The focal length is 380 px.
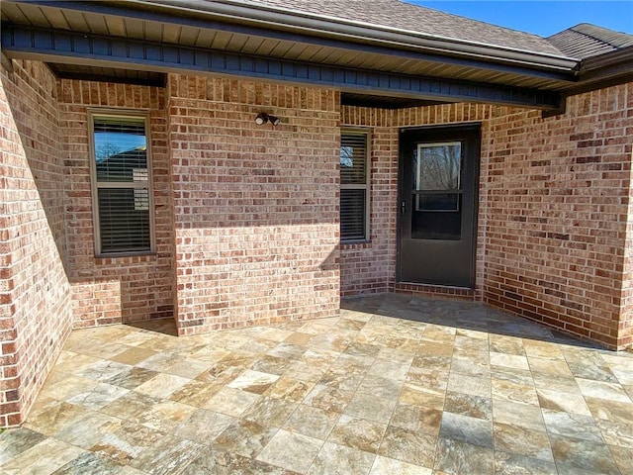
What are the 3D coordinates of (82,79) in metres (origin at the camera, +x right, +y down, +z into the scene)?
(-2.58, -1.74, 4.16)

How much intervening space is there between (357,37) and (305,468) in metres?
3.03

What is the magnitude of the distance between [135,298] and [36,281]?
60.4 inches

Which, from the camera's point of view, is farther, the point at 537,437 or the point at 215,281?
the point at 215,281

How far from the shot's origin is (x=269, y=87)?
4.27 meters

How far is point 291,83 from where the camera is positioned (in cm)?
332

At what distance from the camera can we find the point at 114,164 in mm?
4441

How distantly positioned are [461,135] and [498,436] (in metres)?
4.09

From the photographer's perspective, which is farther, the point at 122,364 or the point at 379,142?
the point at 379,142

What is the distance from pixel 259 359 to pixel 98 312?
2.24 m

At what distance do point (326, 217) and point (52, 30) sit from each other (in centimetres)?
309

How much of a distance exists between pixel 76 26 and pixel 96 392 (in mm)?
2707

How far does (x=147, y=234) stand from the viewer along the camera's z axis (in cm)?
466

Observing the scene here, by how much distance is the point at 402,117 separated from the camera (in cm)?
564

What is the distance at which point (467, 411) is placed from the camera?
8.93ft

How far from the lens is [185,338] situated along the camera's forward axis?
13.4 feet

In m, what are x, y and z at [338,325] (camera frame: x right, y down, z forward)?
(0.27, 1.05, 4.51)

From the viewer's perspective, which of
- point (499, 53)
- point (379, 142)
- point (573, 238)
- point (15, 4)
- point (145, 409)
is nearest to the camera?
point (15, 4)

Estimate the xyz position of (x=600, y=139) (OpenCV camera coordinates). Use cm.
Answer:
(293, -101, 388)

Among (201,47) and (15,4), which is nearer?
(15,4)

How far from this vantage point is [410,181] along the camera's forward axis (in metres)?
5.73

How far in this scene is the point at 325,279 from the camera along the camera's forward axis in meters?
4.75

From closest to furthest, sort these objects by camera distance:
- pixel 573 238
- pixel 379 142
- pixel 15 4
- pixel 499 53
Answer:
pixel 15 4
pixel 499 53
pixel 573 238
pixel 379 142
